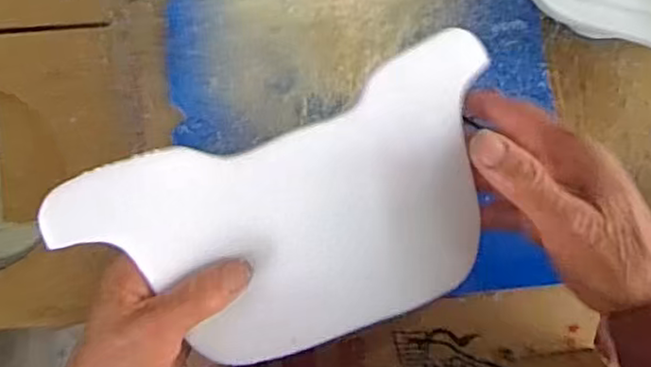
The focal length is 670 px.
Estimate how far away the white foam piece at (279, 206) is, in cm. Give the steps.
Edge pixels: (41, 237), (489, 61)
Actual size ≈ 26.6 cm
Apparent size = sqrt((489 - 41)^2 + (237 - 61)^2) = 481 px
Depth = focal length * actual size / apparent size = 670 * 26.6 / 481 = 37.1 cm
